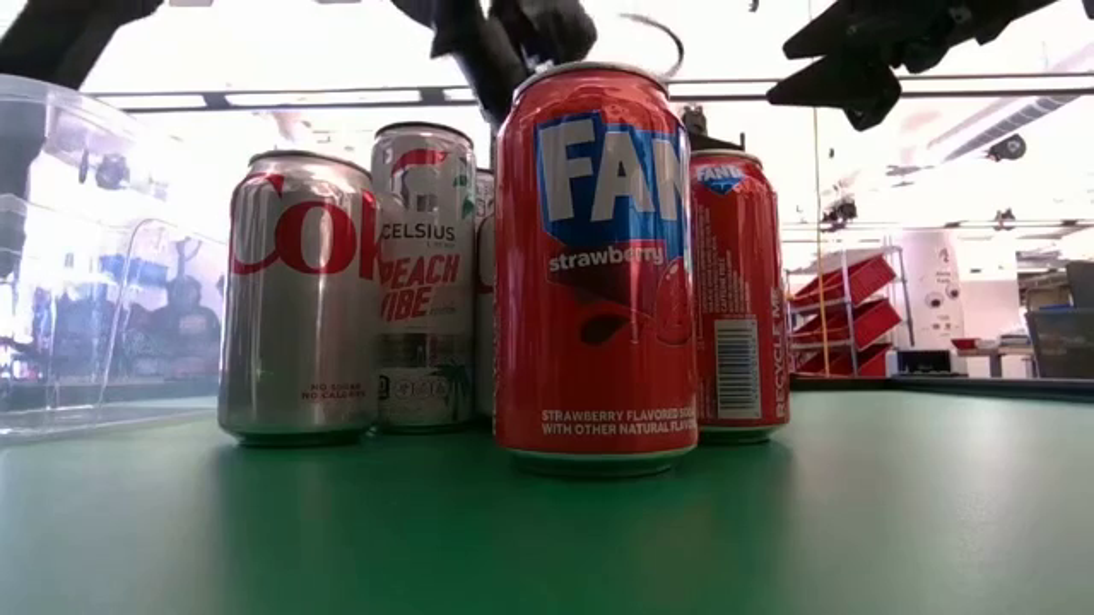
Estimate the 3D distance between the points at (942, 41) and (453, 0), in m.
0.37
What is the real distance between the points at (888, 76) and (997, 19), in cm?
7.2
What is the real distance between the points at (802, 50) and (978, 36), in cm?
14.0
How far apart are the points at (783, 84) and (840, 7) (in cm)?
6.7
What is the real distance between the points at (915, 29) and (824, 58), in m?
0.08
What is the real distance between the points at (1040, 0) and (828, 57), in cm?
12.0
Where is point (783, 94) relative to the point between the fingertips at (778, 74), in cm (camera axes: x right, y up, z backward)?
1.3, -0.5, -2.2
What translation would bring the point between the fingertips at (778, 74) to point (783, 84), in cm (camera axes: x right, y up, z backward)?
1.3, 0.3, -2.4
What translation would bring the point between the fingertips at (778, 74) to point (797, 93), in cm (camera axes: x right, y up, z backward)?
2.2, -0.5, -2.1
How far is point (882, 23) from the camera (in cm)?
32.6
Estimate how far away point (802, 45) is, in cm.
34.5
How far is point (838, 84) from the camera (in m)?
0.40
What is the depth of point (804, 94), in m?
0.40
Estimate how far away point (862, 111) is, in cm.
41.5
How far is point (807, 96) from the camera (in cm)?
39.7
